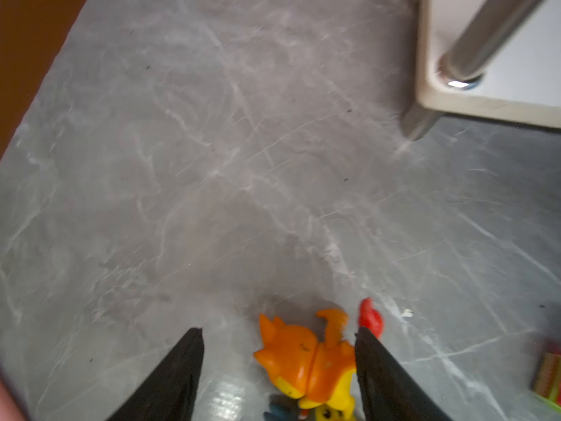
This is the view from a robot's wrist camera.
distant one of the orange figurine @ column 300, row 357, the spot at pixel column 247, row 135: The spot at pixel column 247, row 135.
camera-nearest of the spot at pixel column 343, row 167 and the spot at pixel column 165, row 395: The spot at pixel column 165, row 395.
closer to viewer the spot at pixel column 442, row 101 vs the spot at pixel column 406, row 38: The spot at pixel column 442, row 101.
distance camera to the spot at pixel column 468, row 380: 17.2 cm.
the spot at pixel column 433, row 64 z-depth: 16.3 cm.
